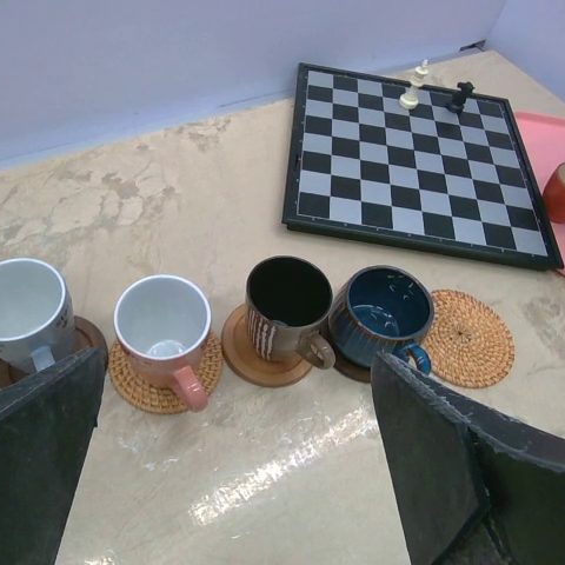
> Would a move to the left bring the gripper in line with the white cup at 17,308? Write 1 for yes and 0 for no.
1
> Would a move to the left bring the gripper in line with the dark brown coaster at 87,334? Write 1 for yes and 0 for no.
1
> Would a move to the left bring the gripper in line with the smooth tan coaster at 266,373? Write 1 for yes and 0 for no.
0
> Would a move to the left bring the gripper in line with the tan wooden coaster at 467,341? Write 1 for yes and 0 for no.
0
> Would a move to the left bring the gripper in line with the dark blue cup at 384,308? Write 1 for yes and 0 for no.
0
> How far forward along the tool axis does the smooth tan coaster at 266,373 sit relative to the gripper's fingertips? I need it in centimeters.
Approximately 13.2 cm
